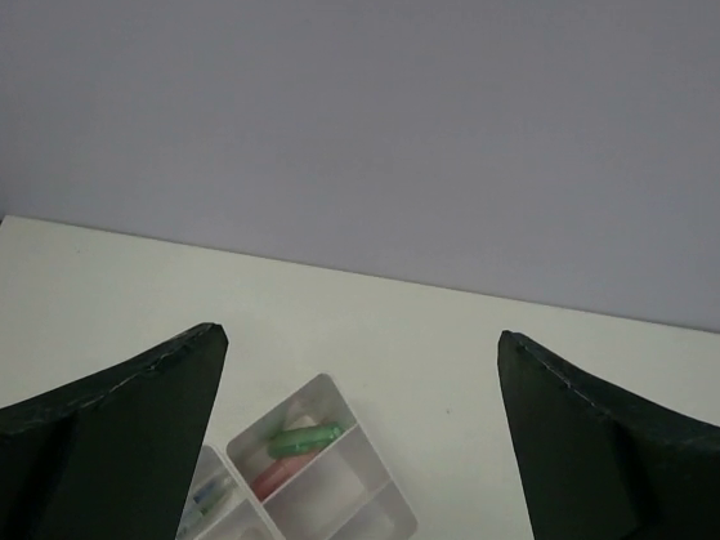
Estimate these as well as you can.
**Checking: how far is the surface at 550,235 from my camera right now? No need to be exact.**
It's roughly 19 inches from the lens.

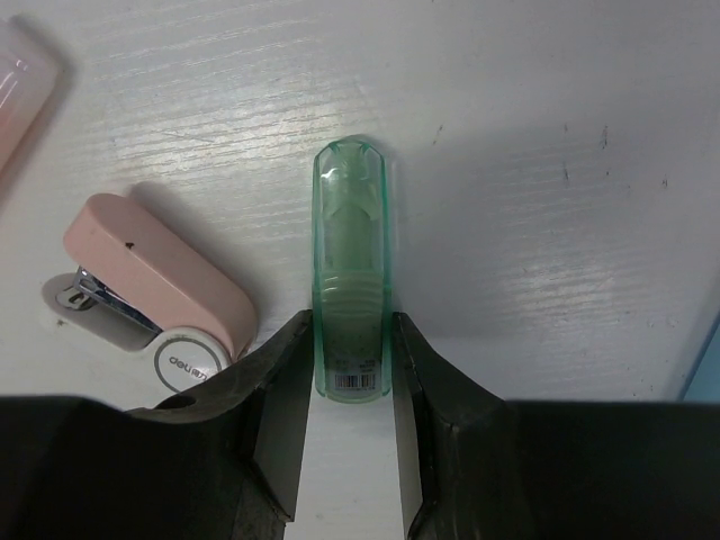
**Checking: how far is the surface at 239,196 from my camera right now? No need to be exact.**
It's roughly 5 inches from the lens.

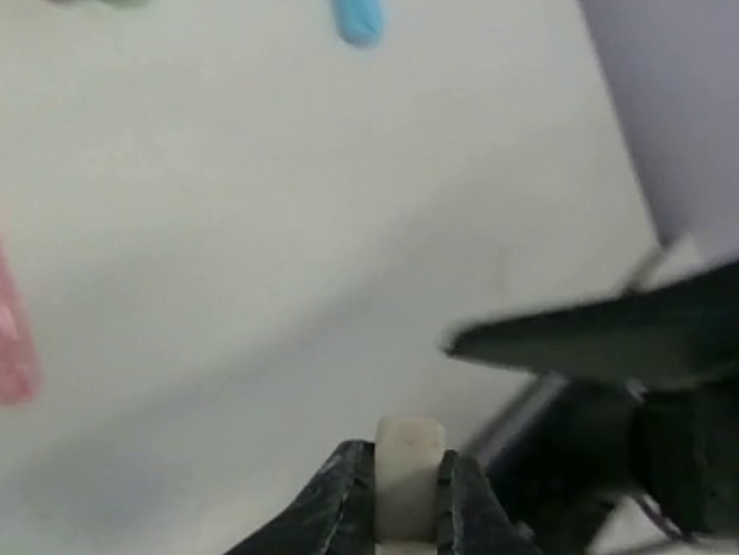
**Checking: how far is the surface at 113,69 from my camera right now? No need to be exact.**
It's roughly 15 inches from the lens.

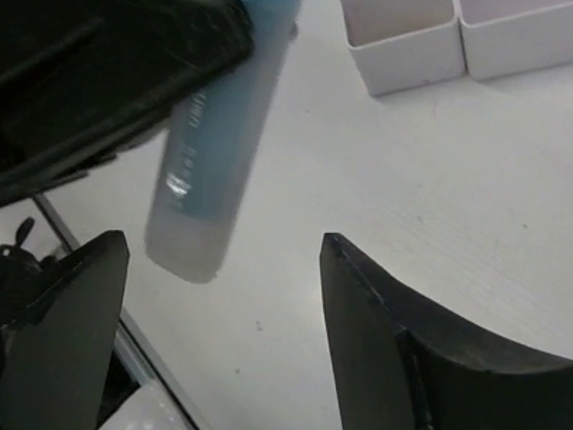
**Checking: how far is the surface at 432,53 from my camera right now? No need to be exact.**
It's roughly 19 inches from the lens.

